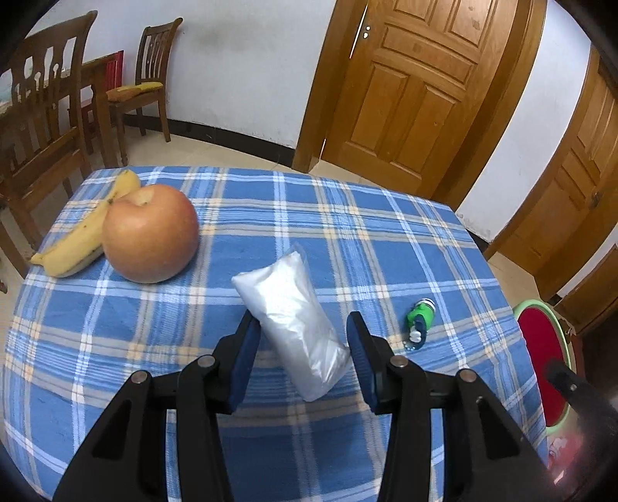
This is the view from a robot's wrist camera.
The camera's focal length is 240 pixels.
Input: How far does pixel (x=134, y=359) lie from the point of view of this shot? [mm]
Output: Approximately 112 mm.
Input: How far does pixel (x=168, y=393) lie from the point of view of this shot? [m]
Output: That's 0.060 m.
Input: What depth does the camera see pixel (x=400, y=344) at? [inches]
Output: 6.6 in.
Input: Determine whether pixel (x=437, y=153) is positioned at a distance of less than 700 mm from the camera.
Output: nope
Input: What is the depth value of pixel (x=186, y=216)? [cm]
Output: The depth is 14.0 cm.
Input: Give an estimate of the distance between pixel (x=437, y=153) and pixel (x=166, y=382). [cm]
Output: Close to 152.7 cm.
